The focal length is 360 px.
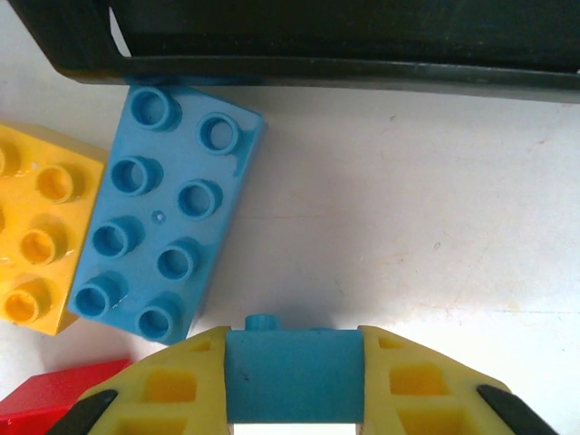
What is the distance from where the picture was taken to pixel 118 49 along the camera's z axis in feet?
0.228

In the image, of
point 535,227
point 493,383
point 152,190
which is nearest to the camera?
point 493,383

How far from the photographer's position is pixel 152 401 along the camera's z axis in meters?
0.066

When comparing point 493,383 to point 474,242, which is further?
point 474,242

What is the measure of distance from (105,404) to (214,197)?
0.046 metres

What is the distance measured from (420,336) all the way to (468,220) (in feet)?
0.128

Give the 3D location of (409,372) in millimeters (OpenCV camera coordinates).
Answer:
(24, 31, 71)

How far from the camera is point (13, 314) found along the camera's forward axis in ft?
0.295

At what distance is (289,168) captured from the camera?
104 millimetres

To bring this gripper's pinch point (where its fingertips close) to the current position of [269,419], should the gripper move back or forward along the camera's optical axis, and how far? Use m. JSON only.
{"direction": "back", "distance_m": 0.018}

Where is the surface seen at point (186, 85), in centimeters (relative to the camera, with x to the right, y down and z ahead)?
(-2.4, -3.0, 8.0)

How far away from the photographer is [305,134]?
10.2 centimetres

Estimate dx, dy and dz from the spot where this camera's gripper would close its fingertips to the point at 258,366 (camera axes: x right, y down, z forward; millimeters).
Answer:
(-8, -2, -16)

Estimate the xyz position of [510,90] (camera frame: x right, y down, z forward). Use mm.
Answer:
(43, -25, 69)

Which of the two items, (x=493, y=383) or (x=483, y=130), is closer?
(x=493, y=383)

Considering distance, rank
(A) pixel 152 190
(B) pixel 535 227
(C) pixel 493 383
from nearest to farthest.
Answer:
(C) pixel 493 383
(A) pixel 152 190
(B) pixel 535 227

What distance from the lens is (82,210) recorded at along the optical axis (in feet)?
0.282

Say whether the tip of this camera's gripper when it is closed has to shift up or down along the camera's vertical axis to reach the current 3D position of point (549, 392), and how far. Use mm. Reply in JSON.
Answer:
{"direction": "down", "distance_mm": 22}

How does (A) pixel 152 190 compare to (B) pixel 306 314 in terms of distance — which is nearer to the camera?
(A) pixel 152 190

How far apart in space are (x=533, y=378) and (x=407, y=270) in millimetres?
56

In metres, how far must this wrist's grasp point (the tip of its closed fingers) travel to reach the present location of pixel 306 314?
0.018

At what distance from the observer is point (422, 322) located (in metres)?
0.111

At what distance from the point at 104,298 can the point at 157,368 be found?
0.086 feet

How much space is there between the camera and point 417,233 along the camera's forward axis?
0.107 meters

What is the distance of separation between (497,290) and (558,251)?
0.84 inches

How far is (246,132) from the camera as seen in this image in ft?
0.277

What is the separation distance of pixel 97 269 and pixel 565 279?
5.29 inches
